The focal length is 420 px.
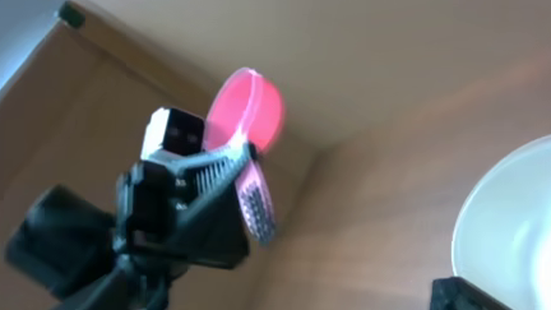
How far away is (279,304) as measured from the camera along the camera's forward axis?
2.894 feet

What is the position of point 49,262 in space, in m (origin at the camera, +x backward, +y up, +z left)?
(-0.334, -0.085, 0.180)

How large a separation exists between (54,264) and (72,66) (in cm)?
76.6

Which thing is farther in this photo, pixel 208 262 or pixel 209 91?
pixel 209 91

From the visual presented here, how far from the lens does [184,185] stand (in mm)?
301

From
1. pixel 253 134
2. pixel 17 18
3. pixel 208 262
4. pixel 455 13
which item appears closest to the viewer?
pixel 253 134

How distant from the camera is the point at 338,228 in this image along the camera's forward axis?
831 mm

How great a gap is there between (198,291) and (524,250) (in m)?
0.779

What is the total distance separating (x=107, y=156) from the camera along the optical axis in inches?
38.37

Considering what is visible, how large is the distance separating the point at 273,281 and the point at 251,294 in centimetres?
10.5

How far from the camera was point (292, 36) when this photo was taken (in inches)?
31.36

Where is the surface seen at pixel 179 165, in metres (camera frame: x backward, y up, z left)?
(-0.311, -0.007, 0.071)

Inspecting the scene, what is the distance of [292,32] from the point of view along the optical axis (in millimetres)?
789

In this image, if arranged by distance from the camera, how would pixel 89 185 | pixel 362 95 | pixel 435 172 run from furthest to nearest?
pixel 89 185, pixel 362 95, pixel 435 172

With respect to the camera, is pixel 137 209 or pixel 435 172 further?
pixel 435 172

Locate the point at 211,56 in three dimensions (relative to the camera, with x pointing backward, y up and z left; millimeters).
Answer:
(-992, 236, 154)

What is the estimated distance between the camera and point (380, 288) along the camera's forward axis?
62.1cm

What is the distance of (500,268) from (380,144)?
1.657 feet

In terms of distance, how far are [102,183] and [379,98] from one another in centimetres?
65.1

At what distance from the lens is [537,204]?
1.275 feet

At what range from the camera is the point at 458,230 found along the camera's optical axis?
0.397m

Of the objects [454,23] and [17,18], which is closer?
[454,23]

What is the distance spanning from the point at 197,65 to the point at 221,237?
0.831 metres
